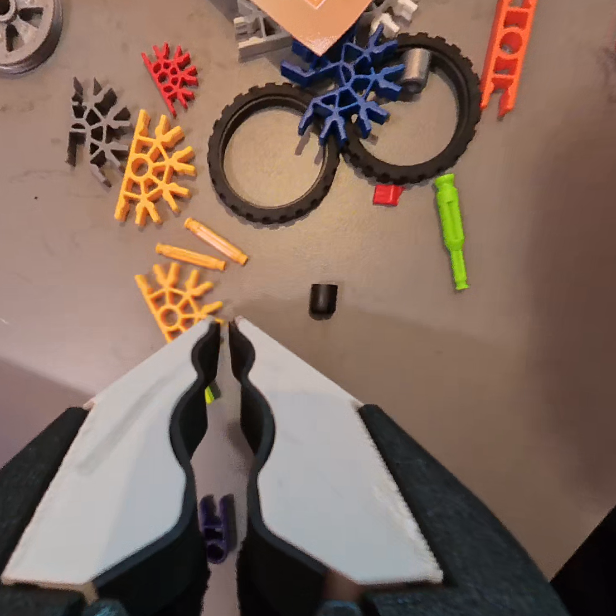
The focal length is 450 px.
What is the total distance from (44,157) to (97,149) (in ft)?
0.08

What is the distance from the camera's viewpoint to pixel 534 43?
6.80 inches

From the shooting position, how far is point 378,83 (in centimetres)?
15.7

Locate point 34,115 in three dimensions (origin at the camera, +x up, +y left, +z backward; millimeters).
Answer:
(70, 102, -162)

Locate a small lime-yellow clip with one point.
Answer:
(210, 393)

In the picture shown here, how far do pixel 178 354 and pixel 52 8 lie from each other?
136 mm

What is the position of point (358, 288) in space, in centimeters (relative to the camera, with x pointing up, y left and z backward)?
(0.5, -1.6, -16.6)

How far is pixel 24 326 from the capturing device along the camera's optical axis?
0.16 m

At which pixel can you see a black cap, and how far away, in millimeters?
[323, 299], 156 millimeters

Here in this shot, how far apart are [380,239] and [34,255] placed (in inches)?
5.01

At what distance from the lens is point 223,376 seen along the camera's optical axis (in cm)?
16.0

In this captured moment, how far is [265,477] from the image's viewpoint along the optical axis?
7.5 centimetres

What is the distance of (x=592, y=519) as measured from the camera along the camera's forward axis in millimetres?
166

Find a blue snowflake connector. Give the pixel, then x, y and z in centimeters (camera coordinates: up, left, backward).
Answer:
(347, 91), at (6.5, -1.0, -15.6)

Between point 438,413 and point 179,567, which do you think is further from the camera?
point 438,413

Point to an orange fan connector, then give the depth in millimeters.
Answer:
(176, 299), 161 millimeters

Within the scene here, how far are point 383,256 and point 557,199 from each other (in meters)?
0.06

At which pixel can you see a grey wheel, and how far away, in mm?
(5, 7), 162 mm

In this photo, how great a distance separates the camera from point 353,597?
5.9cm

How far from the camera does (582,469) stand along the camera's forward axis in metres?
0.17
